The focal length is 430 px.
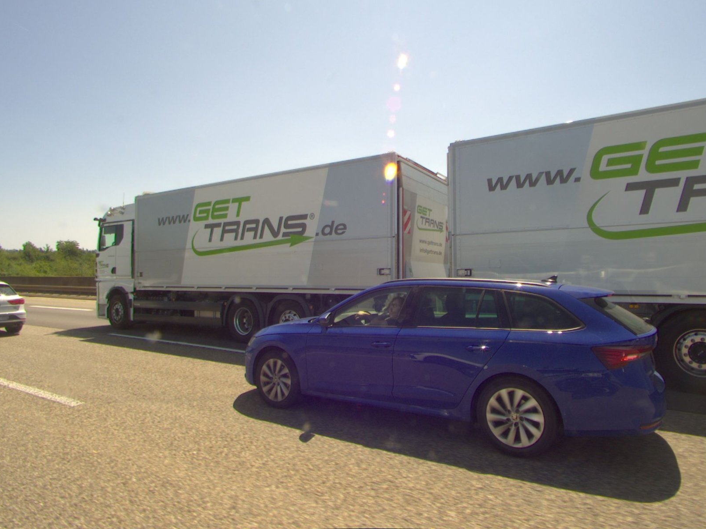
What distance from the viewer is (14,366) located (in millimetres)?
7476

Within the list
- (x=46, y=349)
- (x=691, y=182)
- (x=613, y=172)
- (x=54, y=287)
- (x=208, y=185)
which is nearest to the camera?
(x=691, y=182)

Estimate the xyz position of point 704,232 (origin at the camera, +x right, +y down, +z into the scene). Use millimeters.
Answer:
(4402, -384, 5254)

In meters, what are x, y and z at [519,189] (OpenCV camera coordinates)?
(2.56, -1.11, 6.59)

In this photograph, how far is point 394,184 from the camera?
25.6ft

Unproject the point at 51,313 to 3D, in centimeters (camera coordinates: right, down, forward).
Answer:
(-1192, 188, 1762)

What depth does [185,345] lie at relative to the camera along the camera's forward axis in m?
9.49

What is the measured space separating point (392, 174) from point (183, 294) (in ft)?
24.5

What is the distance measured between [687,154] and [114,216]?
538 inches

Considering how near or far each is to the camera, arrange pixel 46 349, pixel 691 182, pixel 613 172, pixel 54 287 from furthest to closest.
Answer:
pixel 54 287
pixel 46 349
pixel 613 172
pixel 691 182

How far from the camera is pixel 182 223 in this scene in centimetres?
1113

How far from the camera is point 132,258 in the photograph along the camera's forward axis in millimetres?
12473

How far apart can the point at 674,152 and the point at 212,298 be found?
9824mm

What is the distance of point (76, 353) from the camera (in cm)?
860

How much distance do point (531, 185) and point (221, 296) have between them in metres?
8.17

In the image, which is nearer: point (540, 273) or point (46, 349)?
point (540, 273)

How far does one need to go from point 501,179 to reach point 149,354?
23.2ft

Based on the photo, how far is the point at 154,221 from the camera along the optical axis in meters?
11.7

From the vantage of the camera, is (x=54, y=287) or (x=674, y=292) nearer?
(x=674, y=292)

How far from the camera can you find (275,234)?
937 cm

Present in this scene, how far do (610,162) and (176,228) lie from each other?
969 cm

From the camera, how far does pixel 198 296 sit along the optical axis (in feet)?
39.7

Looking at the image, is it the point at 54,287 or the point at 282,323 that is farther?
the point at 54,287
